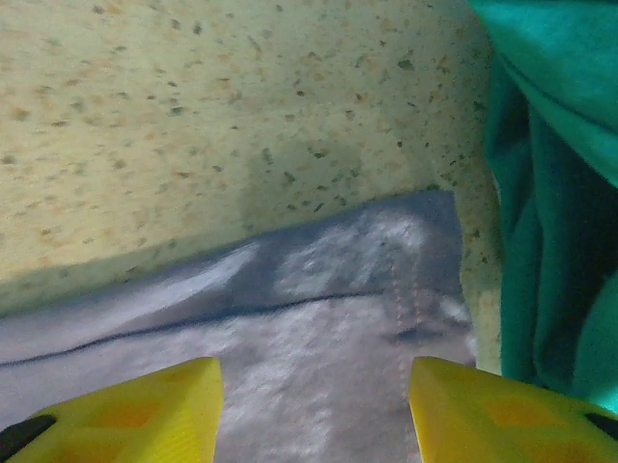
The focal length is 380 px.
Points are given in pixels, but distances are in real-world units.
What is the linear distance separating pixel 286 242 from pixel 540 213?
6.4cm

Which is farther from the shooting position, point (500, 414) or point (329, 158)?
point (329, 158)

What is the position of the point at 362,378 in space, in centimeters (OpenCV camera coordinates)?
(1.6, 4.4, 11.5)

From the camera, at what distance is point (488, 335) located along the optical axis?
11.4 centimetres

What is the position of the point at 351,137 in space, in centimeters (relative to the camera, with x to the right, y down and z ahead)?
(1.1, -2.7, 10.4)

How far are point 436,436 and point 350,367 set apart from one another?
4.1cm

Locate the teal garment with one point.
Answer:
[550, 193]

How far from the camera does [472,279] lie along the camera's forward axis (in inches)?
4.38

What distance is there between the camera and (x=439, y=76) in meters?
0.102

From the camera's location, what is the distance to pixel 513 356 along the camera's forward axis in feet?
0.317

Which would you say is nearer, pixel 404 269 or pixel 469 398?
pixel 469 398

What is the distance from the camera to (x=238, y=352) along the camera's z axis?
0.371 feet

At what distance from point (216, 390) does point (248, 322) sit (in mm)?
25

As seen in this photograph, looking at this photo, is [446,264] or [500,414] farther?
[446,264]

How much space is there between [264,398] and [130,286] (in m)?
0.052

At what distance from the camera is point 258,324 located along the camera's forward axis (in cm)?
11.2

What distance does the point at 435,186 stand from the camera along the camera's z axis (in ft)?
0.350

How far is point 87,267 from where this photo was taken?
0.108 m
